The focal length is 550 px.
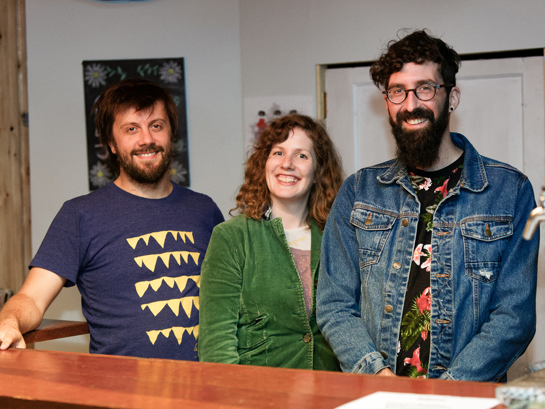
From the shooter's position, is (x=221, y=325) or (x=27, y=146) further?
(x=27, y=146)

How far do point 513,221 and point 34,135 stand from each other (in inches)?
111

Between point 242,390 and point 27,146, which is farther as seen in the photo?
point 27,146

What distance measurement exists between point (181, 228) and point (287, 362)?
74 cm

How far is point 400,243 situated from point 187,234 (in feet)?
3.05

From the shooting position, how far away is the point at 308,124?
2.10 metres

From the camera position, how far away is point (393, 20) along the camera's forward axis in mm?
2903

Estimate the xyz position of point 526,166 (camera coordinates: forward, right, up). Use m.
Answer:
(2.78, 1.29, 0.19)

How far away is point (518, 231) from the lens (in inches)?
64.0

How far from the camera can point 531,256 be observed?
1.60 metres

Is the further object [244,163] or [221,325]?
[244,163]

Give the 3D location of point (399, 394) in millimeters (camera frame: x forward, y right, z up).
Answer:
(984, 228, -341)

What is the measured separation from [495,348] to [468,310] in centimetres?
13

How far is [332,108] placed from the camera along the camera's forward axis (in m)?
3.08

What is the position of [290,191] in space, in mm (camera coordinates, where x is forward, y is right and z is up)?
(1998, 64, 46)

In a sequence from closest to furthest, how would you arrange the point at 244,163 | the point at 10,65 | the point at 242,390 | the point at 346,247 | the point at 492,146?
the point at 242,390, the point at 346,247, the point at 244,163, the point at 492,146, the point at 10,65

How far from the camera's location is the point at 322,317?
5.68 feet

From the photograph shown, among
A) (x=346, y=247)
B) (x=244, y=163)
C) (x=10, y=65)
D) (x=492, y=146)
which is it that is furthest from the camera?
(x=10, y=65)

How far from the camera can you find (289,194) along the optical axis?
1998 millimetres

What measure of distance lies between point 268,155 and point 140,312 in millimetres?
779

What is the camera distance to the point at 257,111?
3114 mm

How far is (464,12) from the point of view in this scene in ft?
9.17

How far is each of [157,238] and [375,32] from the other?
5.36 ft
